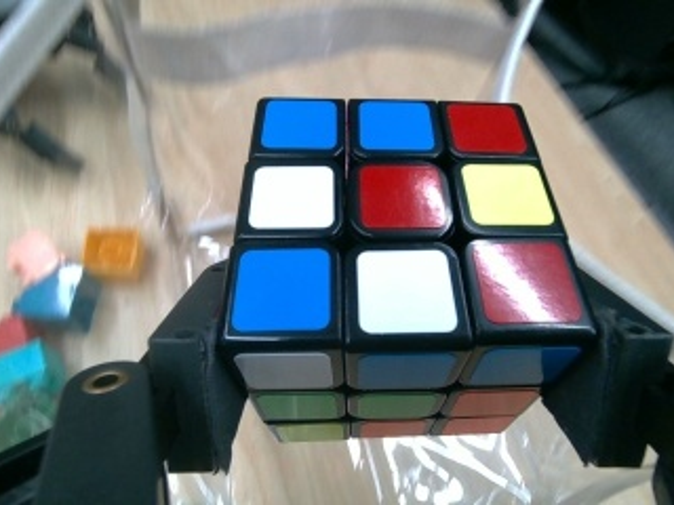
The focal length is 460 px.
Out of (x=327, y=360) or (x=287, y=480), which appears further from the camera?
(x=287, y=480)

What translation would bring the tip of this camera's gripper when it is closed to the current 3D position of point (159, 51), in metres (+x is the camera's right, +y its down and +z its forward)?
(-0.079, -0.083, 0.063)

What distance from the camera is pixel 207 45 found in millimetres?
181

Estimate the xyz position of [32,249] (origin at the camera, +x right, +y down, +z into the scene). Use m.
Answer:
(-0.183, -0.002, 0.279)

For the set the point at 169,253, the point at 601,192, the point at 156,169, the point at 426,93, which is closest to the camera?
the point at 156,169

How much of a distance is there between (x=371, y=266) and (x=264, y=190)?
24 mm

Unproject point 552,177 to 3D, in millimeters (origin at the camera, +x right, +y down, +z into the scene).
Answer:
(190, -66, 398)

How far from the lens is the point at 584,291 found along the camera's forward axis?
7.2cm

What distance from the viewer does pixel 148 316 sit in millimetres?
299

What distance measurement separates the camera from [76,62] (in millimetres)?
397

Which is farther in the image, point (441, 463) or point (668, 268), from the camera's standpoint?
point (668, 268)

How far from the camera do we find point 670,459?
6.2 centimetres

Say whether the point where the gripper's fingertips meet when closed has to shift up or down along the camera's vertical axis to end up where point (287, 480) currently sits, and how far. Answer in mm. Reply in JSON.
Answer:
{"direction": "down", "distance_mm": 125}

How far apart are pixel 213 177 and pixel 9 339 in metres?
0.170

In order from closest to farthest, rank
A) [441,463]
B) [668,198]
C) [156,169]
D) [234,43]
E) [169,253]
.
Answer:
[234,43] → [156,169] → [441,463] → [169,253] → [668,198]

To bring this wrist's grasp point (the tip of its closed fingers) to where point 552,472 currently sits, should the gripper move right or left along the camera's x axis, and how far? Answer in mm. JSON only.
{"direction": "right", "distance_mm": 123}

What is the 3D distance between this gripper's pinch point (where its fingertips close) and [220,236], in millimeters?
240

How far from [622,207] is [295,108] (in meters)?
0.395

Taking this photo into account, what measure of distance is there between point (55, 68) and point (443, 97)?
340 mm

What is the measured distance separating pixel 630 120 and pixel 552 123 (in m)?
1.218

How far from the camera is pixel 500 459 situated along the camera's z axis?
28.1 cm

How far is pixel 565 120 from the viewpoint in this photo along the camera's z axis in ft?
1.427

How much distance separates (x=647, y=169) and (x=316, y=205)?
1.536 m

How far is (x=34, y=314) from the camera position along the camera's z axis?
26.1 cm

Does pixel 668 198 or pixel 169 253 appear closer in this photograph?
pixel 169 253

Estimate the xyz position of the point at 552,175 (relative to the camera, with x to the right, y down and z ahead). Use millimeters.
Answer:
(191, -68, 400)

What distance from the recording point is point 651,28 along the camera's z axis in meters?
1.254
